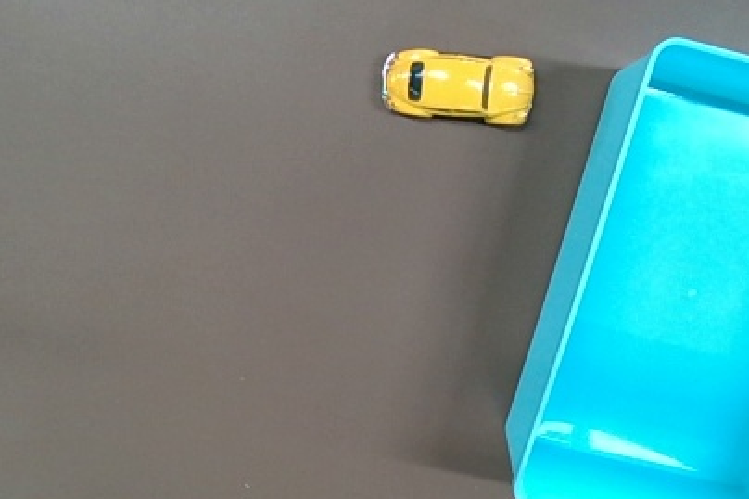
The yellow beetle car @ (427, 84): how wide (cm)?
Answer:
4.0 centimetres
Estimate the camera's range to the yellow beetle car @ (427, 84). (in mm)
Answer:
501 millimetres
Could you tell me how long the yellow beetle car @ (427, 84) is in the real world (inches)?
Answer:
4.3 inches
